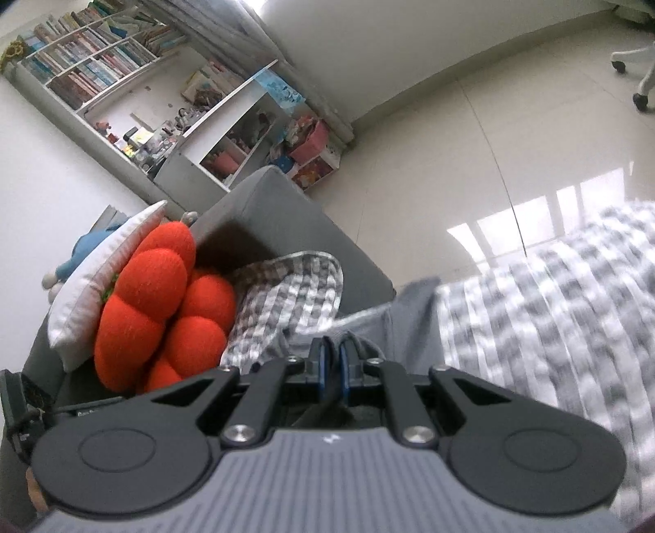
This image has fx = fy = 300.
dist the orange cushion seen at column 156, row 312 to the bookshelf seen at column 123, row 74, in feet? Format: JSON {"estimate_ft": 4.8}
How far does the bookshelf seen at column 123, row 74 lie from the point of view of this shot, in feet? Format: JSON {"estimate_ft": 3.5}
I'd like the distance from the camera to the orange cushion seen at column 156, row 312. Report lengths in feet. Format: JSON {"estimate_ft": 1.5}
Does the camera see the spot at column 396, row 198 from a shorter distance than the spot at column 215, row 162? Format: JSON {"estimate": true}
Is it the case that the spot at column 333, row 29 is closer to the camera than the spot at column 566, row 300? Format: JSON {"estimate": false}
